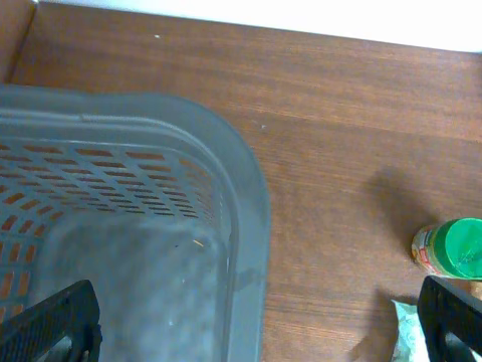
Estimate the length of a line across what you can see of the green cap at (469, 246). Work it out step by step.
Actual size ≈ 6.4 cm
Endpoints: (469, 218), (469, 278)
Apparent size = 278 - 218 = 60 px
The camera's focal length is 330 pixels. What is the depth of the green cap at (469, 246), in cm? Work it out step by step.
Depth = focal length · actual size / apparent size = 330 · 6.4 / 60 = 35.2 cm
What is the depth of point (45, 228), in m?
0.398
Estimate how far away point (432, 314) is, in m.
0.085
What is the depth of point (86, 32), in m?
0.518
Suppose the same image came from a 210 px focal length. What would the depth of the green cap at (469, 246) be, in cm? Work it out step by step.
Depth = focal length · actual size / apparent size = 210 · 6.4 / 60 = 22.4 cm
